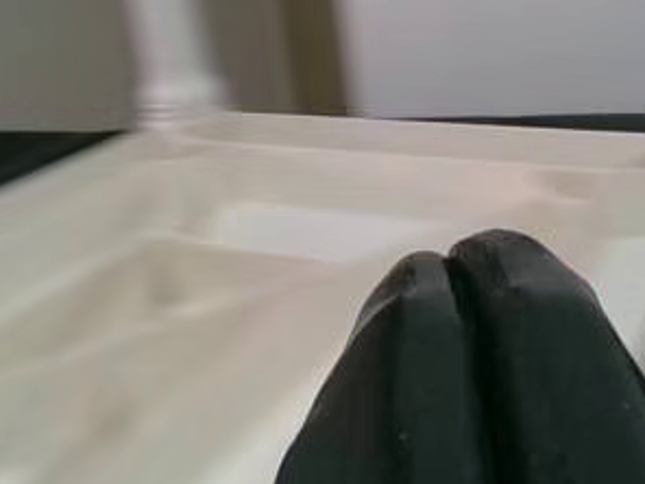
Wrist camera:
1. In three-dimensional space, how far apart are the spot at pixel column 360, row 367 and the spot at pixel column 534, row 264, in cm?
2.0 centimeters.
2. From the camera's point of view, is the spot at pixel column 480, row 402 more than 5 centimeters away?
Yes.
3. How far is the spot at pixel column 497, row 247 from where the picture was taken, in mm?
85 millimeters.
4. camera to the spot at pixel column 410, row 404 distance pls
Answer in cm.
6.6 centimeters.
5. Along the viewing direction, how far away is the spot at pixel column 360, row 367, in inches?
2.9 inches.
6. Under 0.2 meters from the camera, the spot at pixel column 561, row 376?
Yes.
